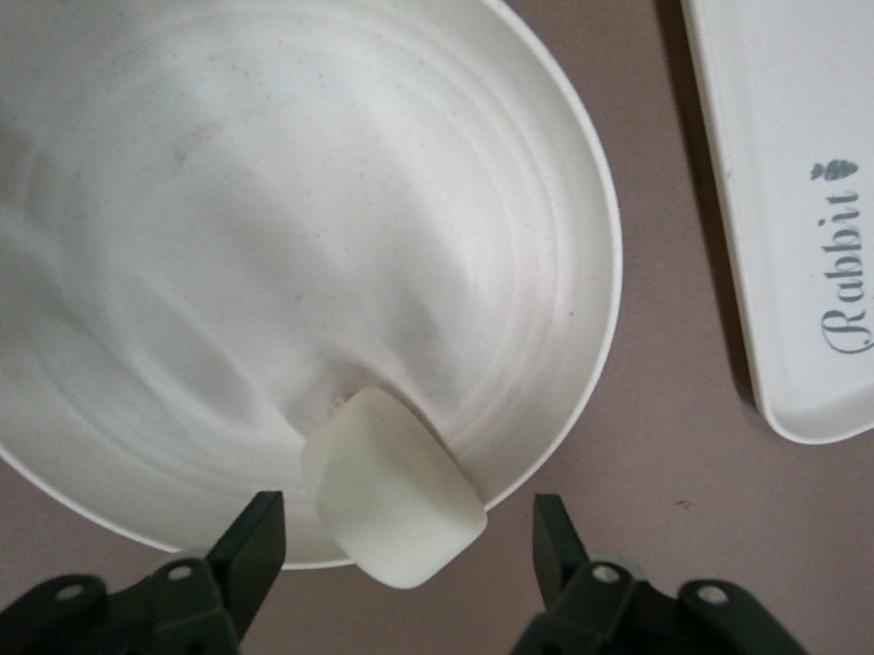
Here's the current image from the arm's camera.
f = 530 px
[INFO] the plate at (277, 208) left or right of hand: left
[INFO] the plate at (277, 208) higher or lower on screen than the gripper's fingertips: higher
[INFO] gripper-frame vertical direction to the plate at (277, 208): up
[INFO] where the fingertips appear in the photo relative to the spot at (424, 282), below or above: below
